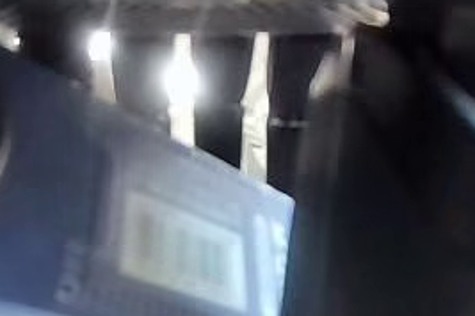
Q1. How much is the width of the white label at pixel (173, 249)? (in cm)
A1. It's about 1.2 cm across.

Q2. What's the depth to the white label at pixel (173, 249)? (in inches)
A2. Its depth is about 3.2 in.

